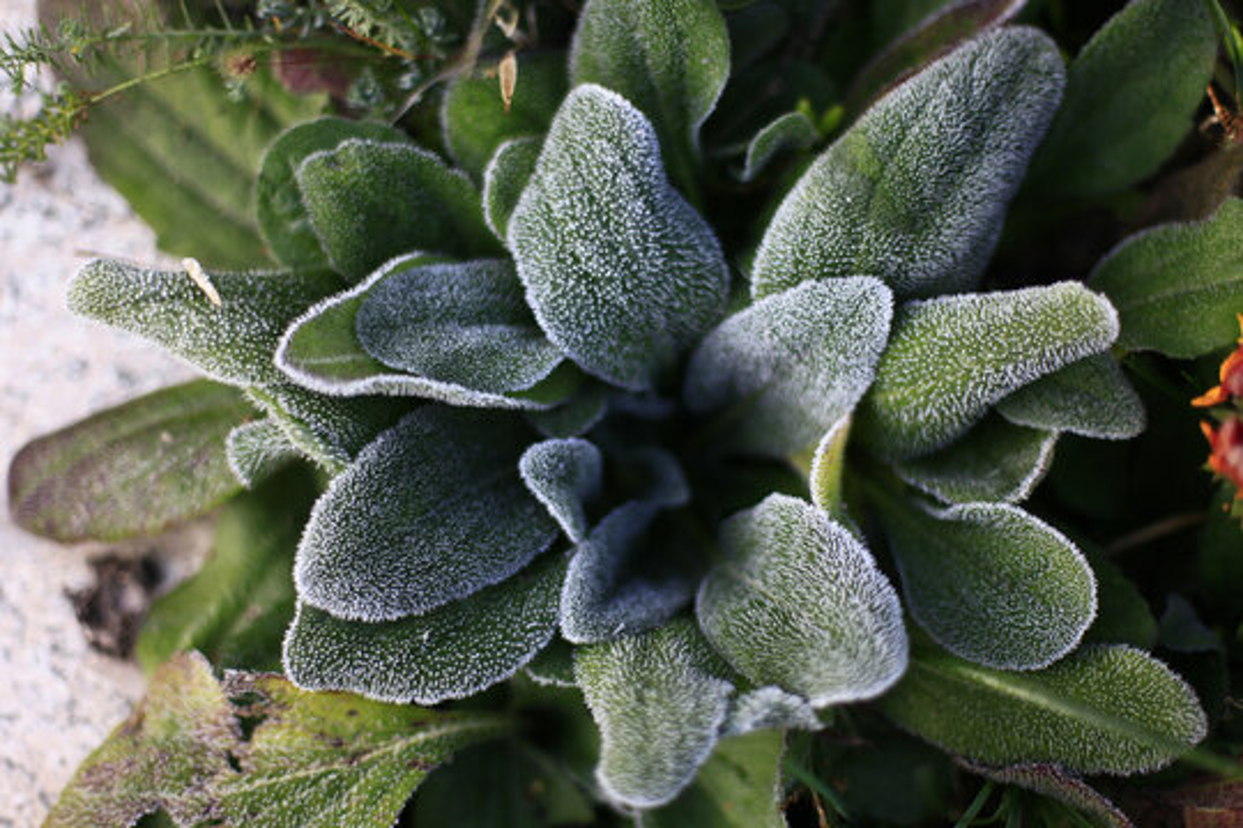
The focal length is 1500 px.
Operator: Give me the difference in range between the dark green leaf seen at [130, 465] and the green leaf seen at [1053, 711], the first being farther.
1. 6.1 cm
2. 3.6 cm
Robot: 1. 6.1 cm
Operator: Where along the depth axis is the small twig seen at [1154, 532], counting from the camera?
1. 58.9 cm
2. 38.2 cm
Robot: 2. 38.2 cm
Operator: What distance separates the small twig seen at [1154, 532] from the green leaf seen at [1053, 711]?
1. 29.0 cm
2. 14.3 cm
3. 7.1 cm
Robot: 3. 7.1 cm
Operator: distance from camera to the surface at [1228, 594]?
1. 19.9 cm
2. 37.2 cm
Robot: 2. 37.2 cm
Operator: Find the depth of the surface at [360, 470].
1. 33.6 cm
2. 67.1 cm
Robot: 1. 33.6 cm
